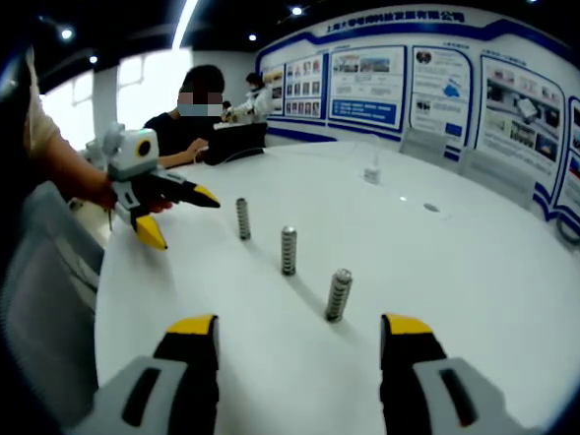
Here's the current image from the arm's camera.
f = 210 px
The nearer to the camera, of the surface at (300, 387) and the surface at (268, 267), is the surface at (300, 387).
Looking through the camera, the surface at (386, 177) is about 54.1cm away.
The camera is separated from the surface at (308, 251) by 26.2cm.
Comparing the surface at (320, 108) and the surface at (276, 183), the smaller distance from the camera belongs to the surface at (276, 183).
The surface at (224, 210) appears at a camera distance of 36.1cm.
